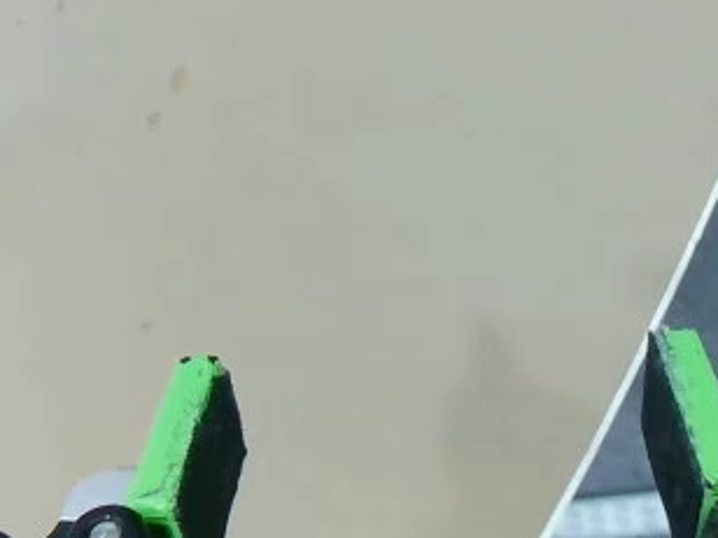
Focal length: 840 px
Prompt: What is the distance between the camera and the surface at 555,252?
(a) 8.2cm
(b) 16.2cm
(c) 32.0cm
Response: (c) 32.0cm

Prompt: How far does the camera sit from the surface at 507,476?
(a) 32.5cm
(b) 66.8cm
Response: (a) 32.5cm

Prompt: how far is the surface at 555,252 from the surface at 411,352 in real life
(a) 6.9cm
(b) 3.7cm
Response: (a) 6.9cm

